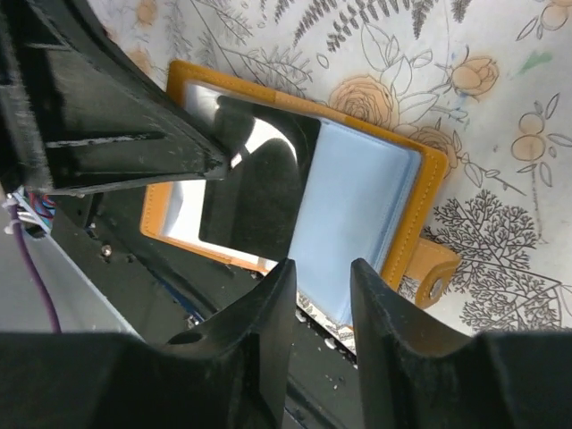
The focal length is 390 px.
The card holder at pixel (427,177) is at a depth of 16.5 cm.
The distance from the camera to the spot at pixel (370,321) is 8.6 cm.
For the spot at pixel (454,199) versus the black card at pixel (256,197), closer to the camera is the spot at pixel (454,199).
The spot at pixel (415,240) is at a depth of 17.4 cm.
Looking through the camera, the spot at pixel (476,149) is about 16.6 cm away.
The camera's distance to the spot at pixel (44,214) comes out to 37.9 cm.
Seen from the camera, the spot at pixel (385,238) lies at a depth of 17.7 cm.
The distance from the camera to the spot at pixel (422,231) is 18.5 cm.
